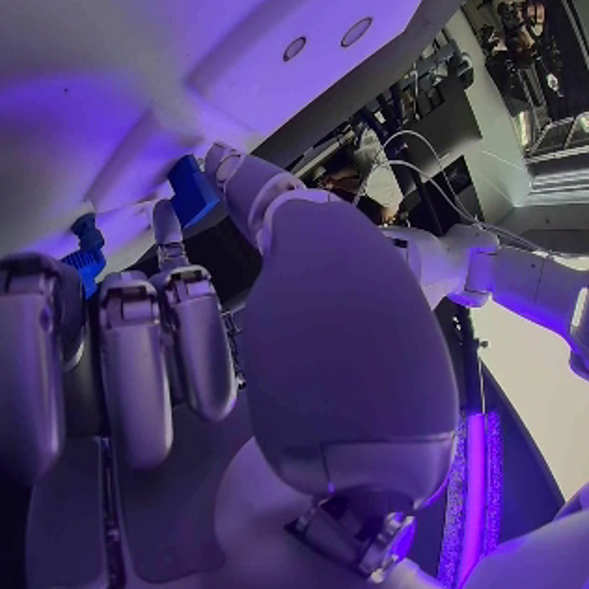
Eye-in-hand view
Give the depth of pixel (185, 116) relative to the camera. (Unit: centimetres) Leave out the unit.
8.8

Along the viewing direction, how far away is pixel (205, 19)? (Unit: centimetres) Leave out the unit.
5.3

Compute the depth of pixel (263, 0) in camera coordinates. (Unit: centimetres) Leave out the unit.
6.0

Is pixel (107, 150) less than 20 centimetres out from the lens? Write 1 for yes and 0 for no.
1

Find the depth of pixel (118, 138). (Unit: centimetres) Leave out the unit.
7.0

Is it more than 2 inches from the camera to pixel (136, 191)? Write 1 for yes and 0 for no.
1

